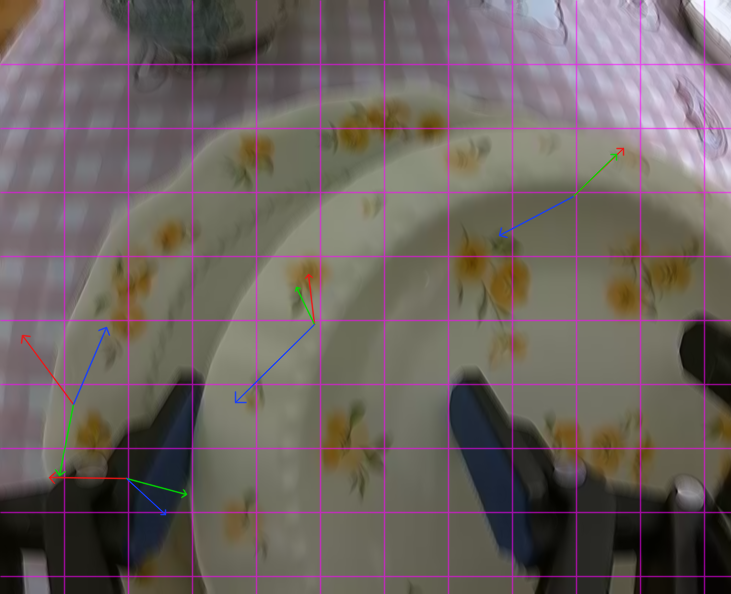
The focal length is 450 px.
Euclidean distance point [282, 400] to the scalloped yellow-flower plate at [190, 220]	60 mm
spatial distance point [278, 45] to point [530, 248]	151 mm
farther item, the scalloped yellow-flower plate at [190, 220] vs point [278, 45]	point [278, 45]
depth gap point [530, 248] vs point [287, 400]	35 mm
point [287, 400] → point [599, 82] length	245 mm
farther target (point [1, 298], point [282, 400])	point [1, 298]
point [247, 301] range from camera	113 mm
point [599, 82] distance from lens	217 mm
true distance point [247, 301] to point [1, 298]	109 mm
